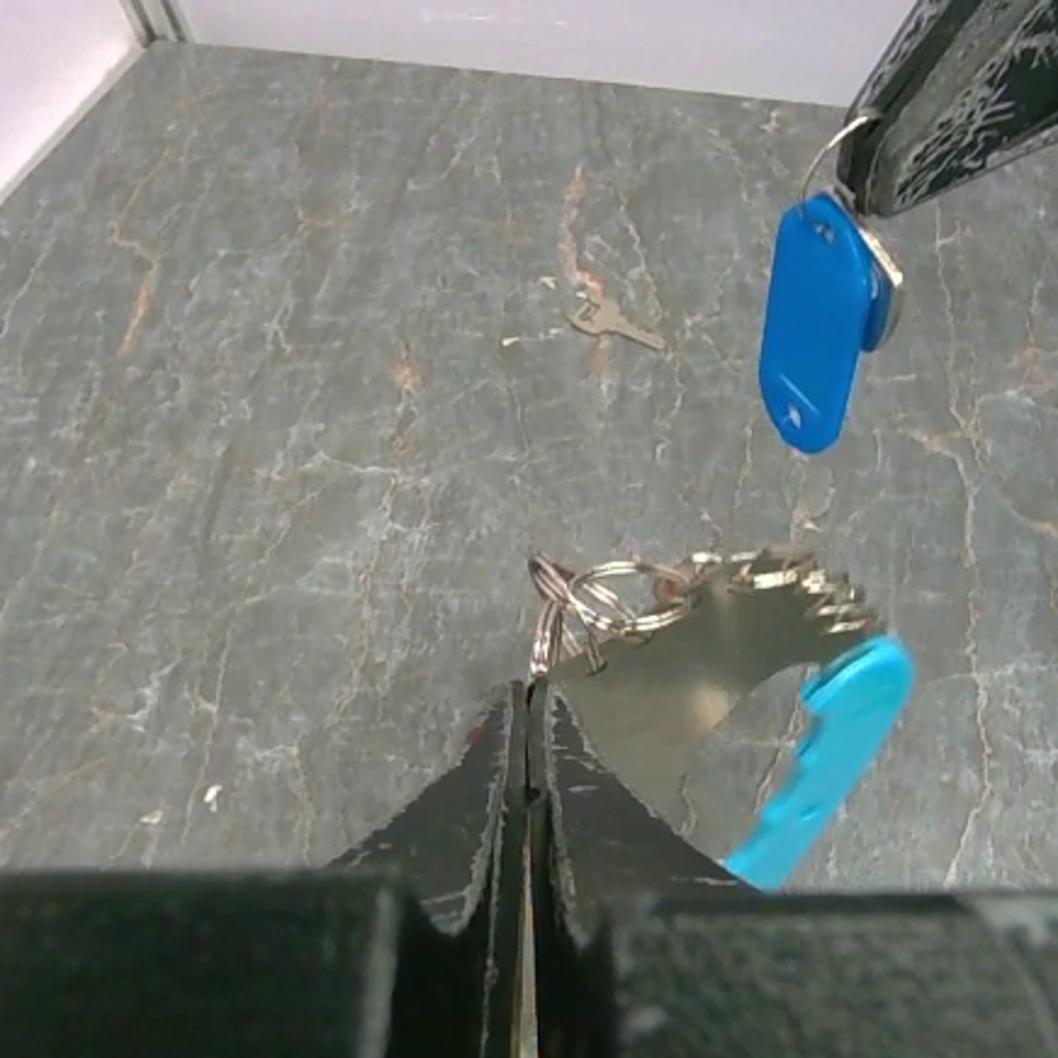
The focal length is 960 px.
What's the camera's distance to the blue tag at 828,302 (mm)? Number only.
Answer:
151
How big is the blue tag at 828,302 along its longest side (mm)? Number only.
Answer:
41
